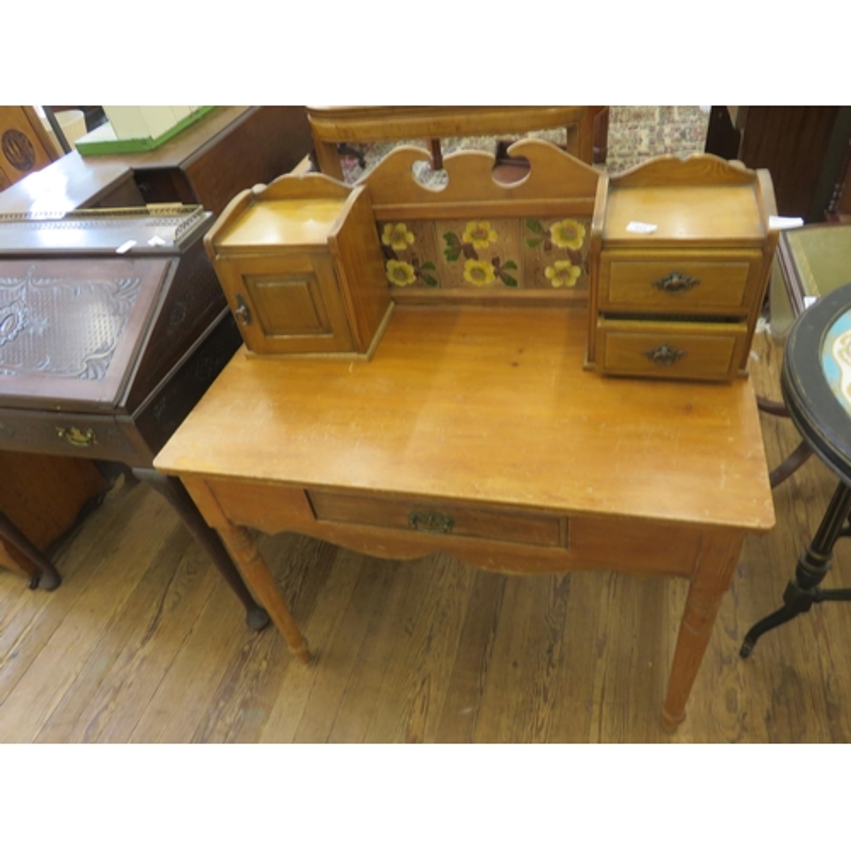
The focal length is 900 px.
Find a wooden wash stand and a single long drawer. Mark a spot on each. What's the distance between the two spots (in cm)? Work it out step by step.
Wooden wash stand: pixel (482, 417), depth: about 173.4 cm
Single long drawer: pixel (441, 518), depth: about 173.2 cm
Offset in the image plane: about 20.8 cm
Depth offset = 173.4 - 173.2 = 0.2 cm
Distance = sqrt(offset in the image plane^2 + depth offset^2) = sqrt(20.8^2 + 0.2^2) = 20.8 cm
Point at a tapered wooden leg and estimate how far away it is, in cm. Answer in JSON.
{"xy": [700, 618], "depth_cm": 173.4}
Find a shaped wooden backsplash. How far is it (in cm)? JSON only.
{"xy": [485, 227], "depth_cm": 188.9}
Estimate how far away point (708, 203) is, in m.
1.67
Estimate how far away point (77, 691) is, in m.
2.39
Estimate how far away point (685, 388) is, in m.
1.72
